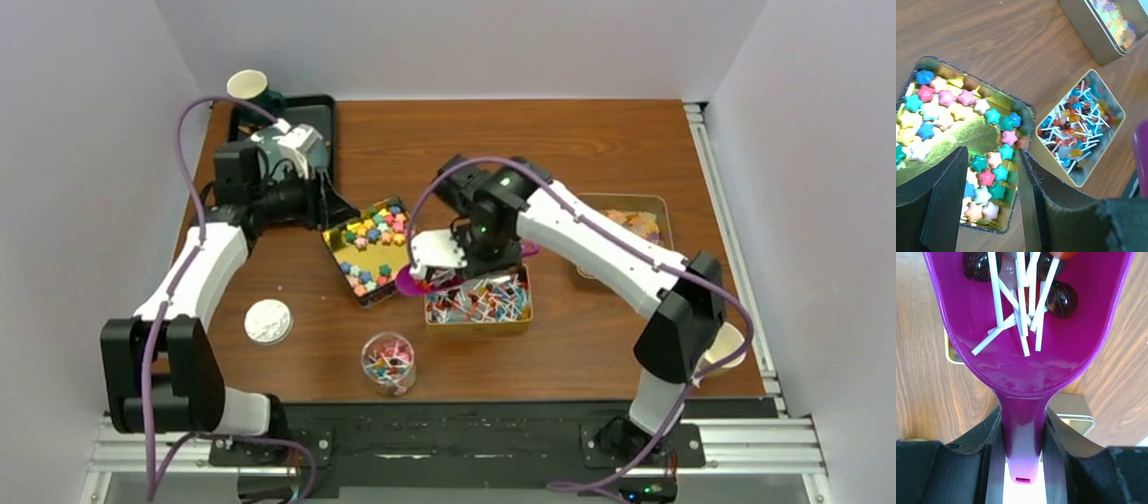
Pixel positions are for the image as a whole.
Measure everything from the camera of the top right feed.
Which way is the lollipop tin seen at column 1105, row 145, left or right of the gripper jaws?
Right
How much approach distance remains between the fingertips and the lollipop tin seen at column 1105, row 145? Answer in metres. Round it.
Roughly 0.14 m
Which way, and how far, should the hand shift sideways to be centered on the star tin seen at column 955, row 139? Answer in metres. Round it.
0.06 m to the left
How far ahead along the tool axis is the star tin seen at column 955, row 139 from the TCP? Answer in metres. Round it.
Roughly 0.10 m
